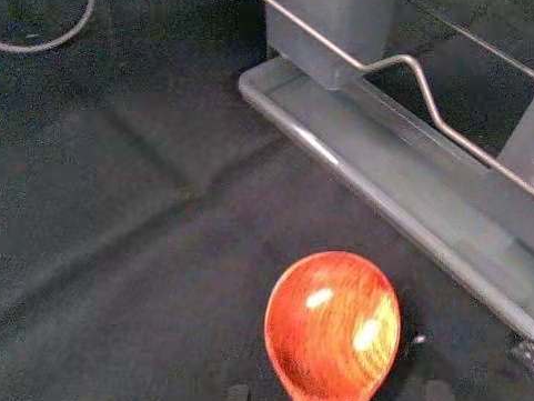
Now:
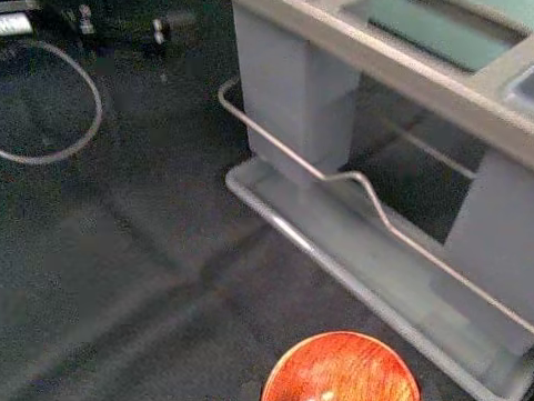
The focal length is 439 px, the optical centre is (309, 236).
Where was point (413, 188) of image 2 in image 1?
[447, 103]
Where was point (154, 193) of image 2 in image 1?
[156, 97]
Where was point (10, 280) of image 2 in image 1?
out of view
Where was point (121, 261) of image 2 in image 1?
[119, 169]
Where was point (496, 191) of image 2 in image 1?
out of view
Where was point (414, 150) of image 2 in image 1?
[449, 62]
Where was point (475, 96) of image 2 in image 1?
out of view
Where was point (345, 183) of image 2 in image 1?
[374, 92]
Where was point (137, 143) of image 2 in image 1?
[135, 41]
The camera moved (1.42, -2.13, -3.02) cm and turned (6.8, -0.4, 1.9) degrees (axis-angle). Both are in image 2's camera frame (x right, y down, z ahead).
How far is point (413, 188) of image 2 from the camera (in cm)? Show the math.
Match in image 1: (447, 103)
Lens distortion: small
With the camera's turn undone = (447, 103) rotated by (-6.8, 0.4, -1.9) degrees = (443, 154)
Disparity in y = 154 - 188 = -34 px
Pixels from centre = 154 - 236 = -82 px
Depth = (focal length * move down - pixels from centre * move ahead) / disparity = (439 * (-2.13) - (-82) * (-3.02)) / (-34) = (-935.07 - 247.64) / (-34) = -1182.71 / (-34) = 34.8 cm
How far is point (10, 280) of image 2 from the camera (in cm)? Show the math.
Match in image 1: out of view, so can't triangulate
Depth by eye ≈ 27.6 cm
